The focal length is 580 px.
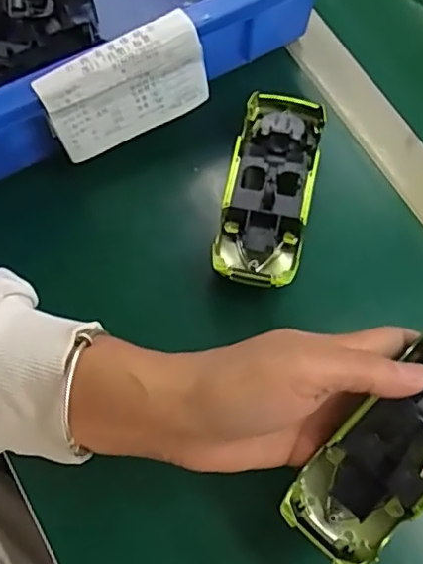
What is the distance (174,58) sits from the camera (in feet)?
1.189

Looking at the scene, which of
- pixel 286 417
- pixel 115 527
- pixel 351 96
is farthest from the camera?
pixel 351 96

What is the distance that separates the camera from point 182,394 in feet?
0.819

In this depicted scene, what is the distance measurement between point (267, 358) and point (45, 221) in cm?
24.0

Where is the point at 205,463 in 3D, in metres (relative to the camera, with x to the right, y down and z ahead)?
(-0.003, 0.087, 0.274)

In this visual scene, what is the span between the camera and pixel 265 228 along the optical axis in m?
0.365

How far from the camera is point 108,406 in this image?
262mm

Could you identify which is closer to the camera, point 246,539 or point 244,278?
point 246,539

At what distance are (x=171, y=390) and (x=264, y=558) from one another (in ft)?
0.420

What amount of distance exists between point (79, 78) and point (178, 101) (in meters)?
0.070

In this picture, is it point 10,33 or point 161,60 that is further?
point 10,33

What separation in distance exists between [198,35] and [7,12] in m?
0.160

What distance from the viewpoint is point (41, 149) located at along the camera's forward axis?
0.395m

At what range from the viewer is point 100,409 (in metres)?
0.263

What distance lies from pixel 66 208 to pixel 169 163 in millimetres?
81

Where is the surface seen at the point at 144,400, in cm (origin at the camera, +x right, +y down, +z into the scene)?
(-3.0, 5.3, 25.7)

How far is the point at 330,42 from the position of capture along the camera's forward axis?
44.9cm

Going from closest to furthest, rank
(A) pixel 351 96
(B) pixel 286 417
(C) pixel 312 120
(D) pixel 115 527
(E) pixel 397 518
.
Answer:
(B) pixel 286 417, (E) pixel 397 518, (D) pixel 115 527, (C) pixel 312 120, (A) pixel 351 96

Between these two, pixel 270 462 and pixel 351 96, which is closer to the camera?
pixel 270 462

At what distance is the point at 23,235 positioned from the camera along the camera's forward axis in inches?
16.64

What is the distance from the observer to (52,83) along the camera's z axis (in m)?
0.339

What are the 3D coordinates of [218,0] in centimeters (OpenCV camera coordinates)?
(0.5, -17.0, 36.4)

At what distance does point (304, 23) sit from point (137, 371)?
1.013 ft
